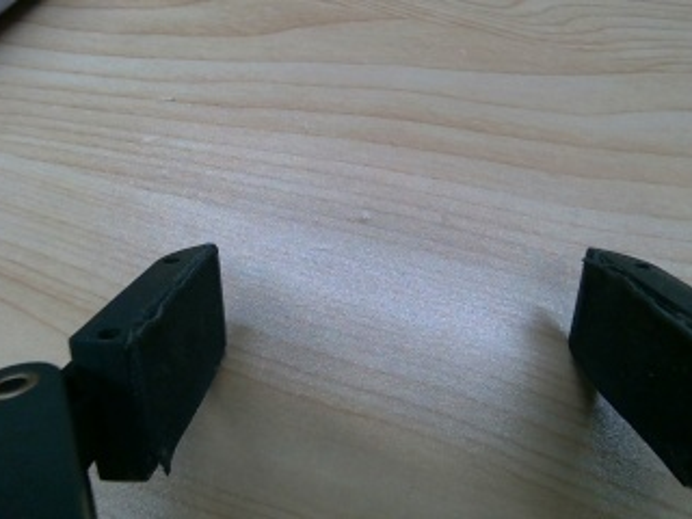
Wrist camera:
So how far is the spot at <394, 176> from the spot at <282, 424>? Answer in centimeters.
Answer:
6.7
Tell me how far into the scene the spot at <669, 489> sits, measured from the camera. Answer in centimeters.
Answer:
8.8
Verify: the spot at <394, 176> has smaller depth from the camera than the spot at <282, 424>.
Answer:
no
Tell me the distance between the spot at <669, 489> and the spot at <102, 247>. Answer in centimeters.
Answer:
13.2
Is the spot at <102, 247> nearer to the camera than the spot at <254, 50>, or the other way round?
Answer:
spot at <102, 247>
